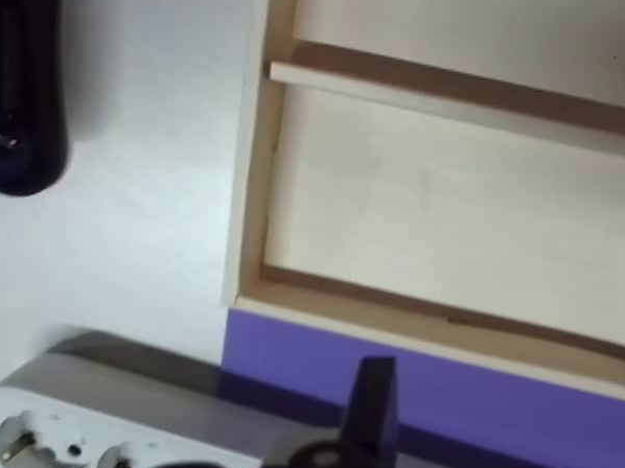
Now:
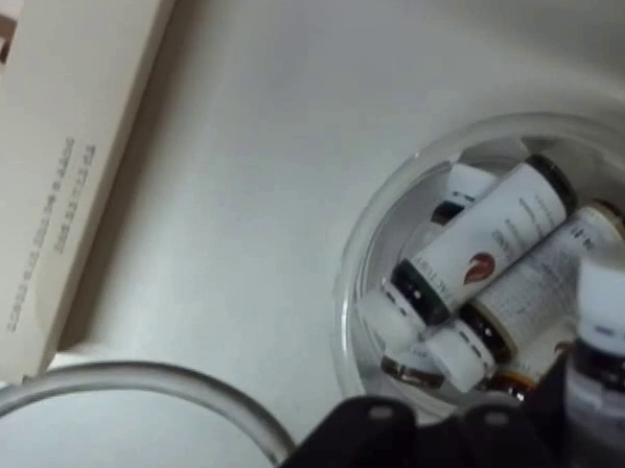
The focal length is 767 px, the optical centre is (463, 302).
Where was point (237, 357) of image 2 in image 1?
out of view
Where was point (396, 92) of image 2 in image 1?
out of view
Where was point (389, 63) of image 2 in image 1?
out of view
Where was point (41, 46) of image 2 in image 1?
out of view
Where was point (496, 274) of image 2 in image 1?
out of view
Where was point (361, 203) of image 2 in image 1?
out of view
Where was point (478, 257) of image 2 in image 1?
out of view
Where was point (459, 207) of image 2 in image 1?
out of view
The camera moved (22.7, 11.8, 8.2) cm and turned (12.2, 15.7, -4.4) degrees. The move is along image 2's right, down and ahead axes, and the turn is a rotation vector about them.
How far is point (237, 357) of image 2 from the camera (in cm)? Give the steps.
In image 1: out of view, so can't triangulate
Estimated depth: about 28.1 cm
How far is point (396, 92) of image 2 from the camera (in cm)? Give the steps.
In image 1: out of view, so can't triangulate
Estimated depth: about 27.6 cm
